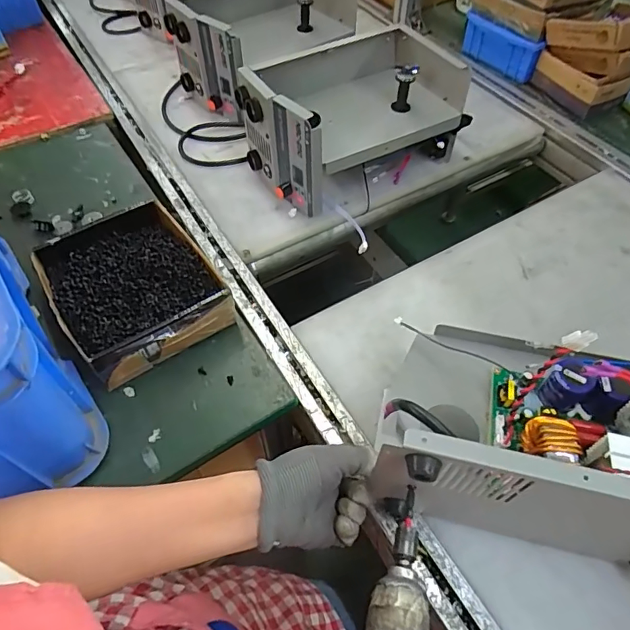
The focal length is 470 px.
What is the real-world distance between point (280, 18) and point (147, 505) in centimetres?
86.6

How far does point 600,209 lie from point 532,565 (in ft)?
1.70

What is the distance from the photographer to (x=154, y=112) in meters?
0.85

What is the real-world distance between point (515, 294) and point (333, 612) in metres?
0.47

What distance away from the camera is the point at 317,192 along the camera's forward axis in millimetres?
716

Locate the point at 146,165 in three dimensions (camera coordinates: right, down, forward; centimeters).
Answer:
(-27.1, -24.2, 75.8)

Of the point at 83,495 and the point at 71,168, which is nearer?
the point at 83,495

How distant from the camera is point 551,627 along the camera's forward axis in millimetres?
411

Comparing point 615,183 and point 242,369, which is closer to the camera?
point 242,369

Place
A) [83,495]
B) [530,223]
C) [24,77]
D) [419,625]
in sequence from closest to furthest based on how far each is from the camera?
[419,625], [83,495], [530,223], [24,77]

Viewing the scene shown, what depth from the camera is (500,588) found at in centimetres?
42.8

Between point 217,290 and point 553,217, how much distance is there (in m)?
0.50

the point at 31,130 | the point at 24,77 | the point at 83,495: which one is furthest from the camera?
the point at 24,77

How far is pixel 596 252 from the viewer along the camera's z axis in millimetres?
661

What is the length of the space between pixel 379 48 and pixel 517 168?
3.539ft

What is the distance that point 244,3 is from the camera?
2.750 ft

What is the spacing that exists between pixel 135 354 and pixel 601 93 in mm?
852

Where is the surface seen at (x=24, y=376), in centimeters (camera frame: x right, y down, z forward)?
(-21.0, 4.5, 34.0)

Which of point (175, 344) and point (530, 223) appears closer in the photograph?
point (175, 344)

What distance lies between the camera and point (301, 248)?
0.69 m

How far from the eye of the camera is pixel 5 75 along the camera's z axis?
2.952 feet

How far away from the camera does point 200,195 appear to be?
0.73 m

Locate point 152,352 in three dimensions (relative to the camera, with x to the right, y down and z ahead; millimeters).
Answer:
(-175, 40, 506)
